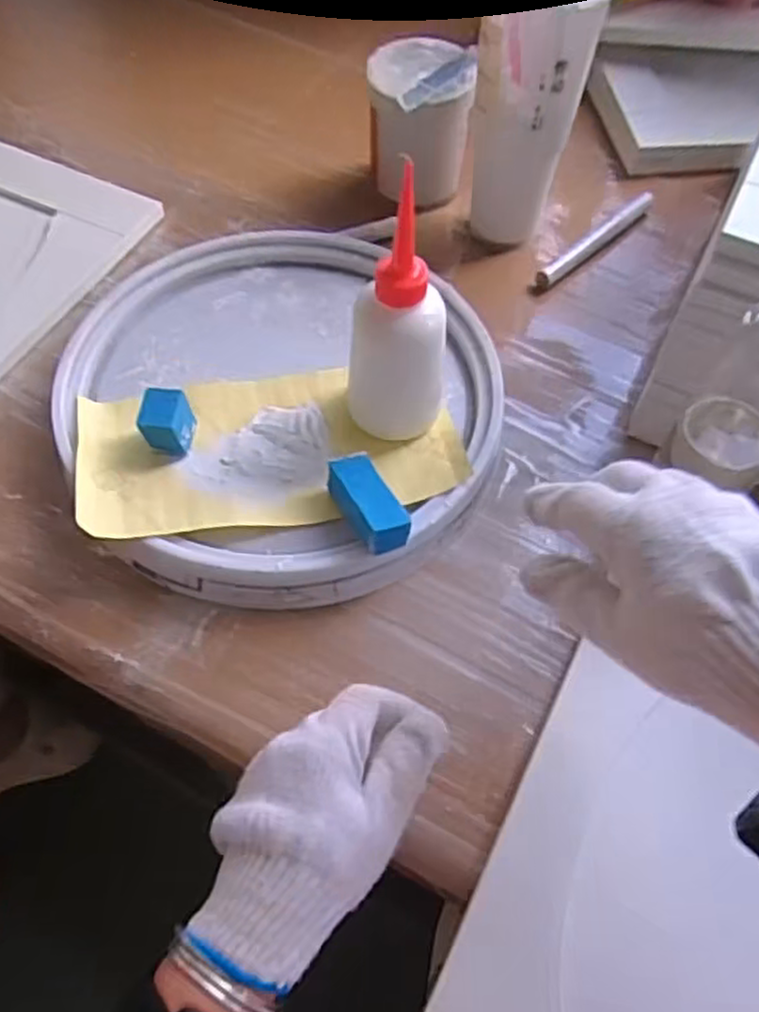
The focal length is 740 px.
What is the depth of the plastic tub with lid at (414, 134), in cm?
59.6
